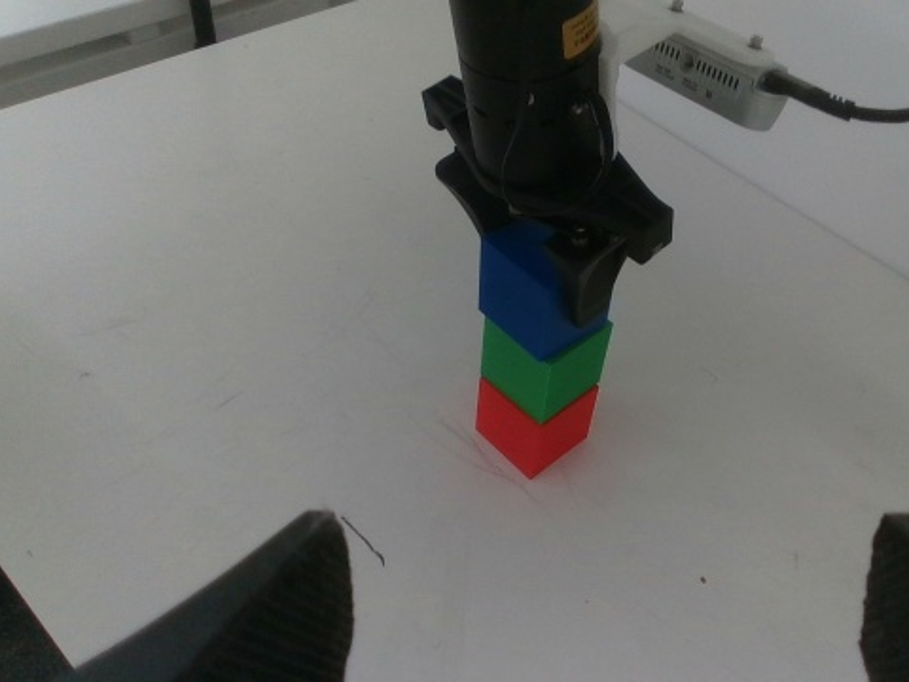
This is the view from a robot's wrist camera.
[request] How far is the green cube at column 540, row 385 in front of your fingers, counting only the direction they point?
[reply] 315 millimetres.
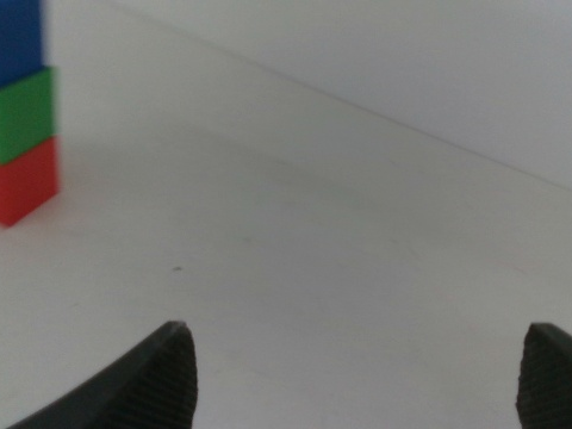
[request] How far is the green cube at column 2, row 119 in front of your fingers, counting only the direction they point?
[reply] 220 millimetres.
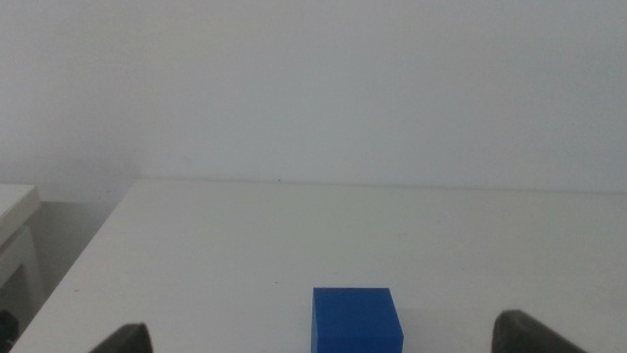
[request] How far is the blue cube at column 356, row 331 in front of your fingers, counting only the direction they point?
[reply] 174 millimetres.
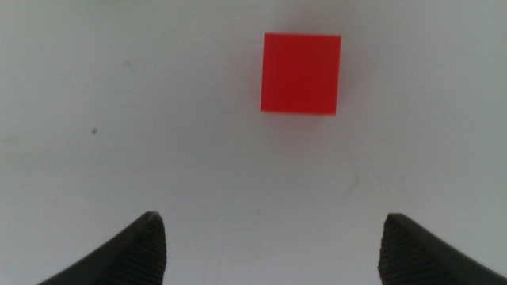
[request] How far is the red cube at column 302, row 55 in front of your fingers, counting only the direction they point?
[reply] 132 millimetres.
